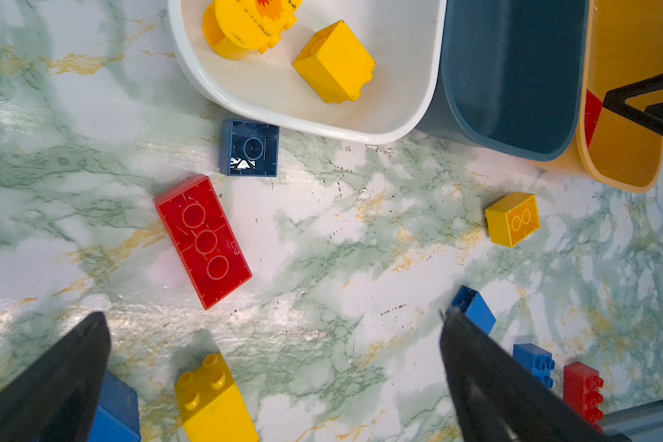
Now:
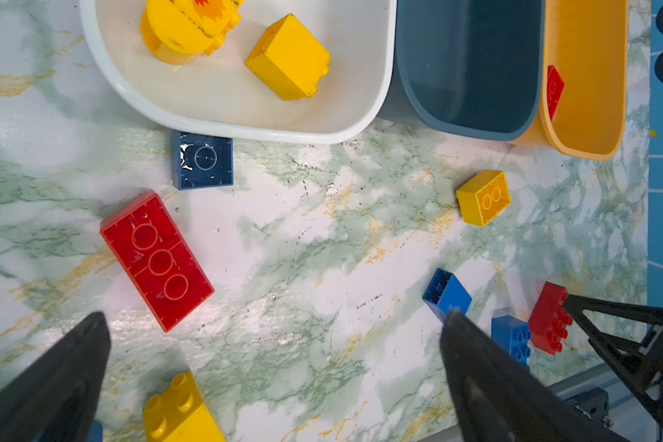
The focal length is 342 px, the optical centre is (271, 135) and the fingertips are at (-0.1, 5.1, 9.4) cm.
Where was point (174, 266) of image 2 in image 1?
[217, 247]
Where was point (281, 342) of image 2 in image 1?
[306, 338]
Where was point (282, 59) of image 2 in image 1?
[331, 62]
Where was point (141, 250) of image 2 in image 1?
[190, 228]
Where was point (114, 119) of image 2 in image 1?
[172, 105]
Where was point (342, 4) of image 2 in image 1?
[389, 16]
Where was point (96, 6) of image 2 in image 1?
out of view
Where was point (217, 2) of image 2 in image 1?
[277, 4]
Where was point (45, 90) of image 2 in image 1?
[115, 72]
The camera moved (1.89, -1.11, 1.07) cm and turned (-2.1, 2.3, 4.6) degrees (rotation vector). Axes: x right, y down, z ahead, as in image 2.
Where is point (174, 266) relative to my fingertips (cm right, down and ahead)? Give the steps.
In image 1: (217, 247)
Lens distortion: small
Without the rotation = (217, 247) rotated by (2.1, -2.3, -4.6) degrees = (212, 238)
Disparity in x = 212 - 174 = 38 px
Pixels from centre = 212 - 271 = -59 px
Depth = (focal length · move right - pixels from centre · move ahead) / disparity = (342 · 1.89 - (-59) · 1.07) / 38 = (646.38 - (-63.13)) / 38 = 709.51 / 38 = 18.7 cm
Right of the camera ≈ -5.4 cm
Down from the camera ≈ 6.8 cm
Offset = (right, down, depth) - fingertips = (-5.4, 6.8, 18.7) - (-0.1, 5.1, 9.4) = (-5.3, 1.7, 9.3) cm
Would closing now pinch that exact spot? no
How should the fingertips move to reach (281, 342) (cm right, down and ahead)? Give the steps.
In image 1: (306, 338)
Lens distortion: small
Without the rotation = (306, 338) rotated by (2.1, -2.3, -4.6) degrees = (307, 318)
Disparity in x = 307 - 281 = 26 px
Pixels from centre = 307 - 271 = 36 px
Depth = (focal length · move right - pixels from centre · move ahead) / disparity = (342 · 1.89 - 36 · 1.07) / 26 = (646.38 - 38.52) / 26 = 607.86 / 26 = 23.4 cm
Right of the camera ≈ 0.7 cm
Down from the camera ≈ 13.4 cm
Offset = (right, down, depth) - fingertips = (0.7, 13.4, 23.4) - (-0.1, 5.1, 9.4) = (0.8, 8.3, 14.0) cm
Would closing now pinch that exact spot? no
